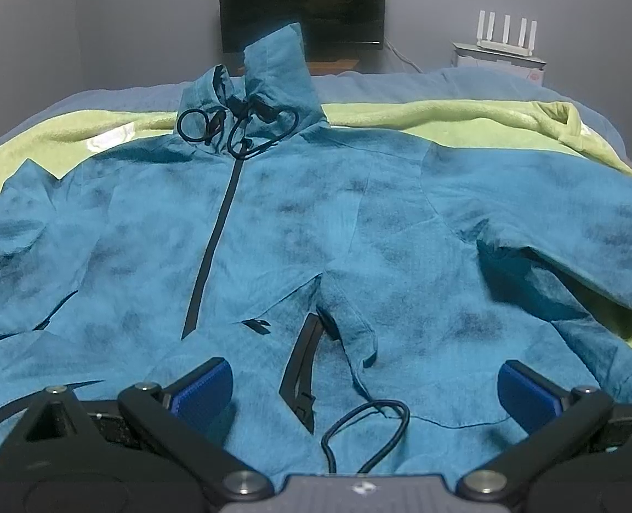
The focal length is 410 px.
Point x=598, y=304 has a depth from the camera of 29 cm.
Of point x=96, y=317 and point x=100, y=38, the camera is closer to point x=96, y=317.
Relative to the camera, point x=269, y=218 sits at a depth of 51 cm.
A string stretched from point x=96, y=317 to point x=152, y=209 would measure 20 cm.
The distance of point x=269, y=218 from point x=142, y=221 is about 18 cm.
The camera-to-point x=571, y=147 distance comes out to 57 cm.
